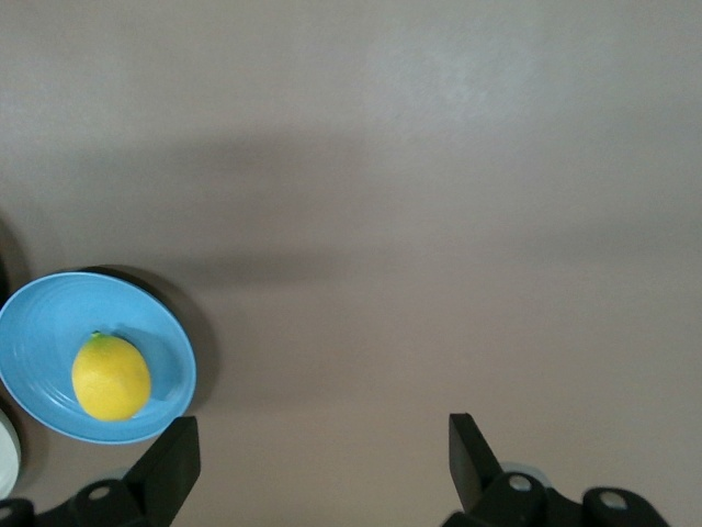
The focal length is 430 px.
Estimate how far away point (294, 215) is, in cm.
40.6
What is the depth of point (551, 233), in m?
0.414
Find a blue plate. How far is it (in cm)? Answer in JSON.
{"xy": [52, 315], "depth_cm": 42.3}
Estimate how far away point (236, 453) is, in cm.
49.8
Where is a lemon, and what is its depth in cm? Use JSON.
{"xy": [111, 376], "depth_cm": 39.5}
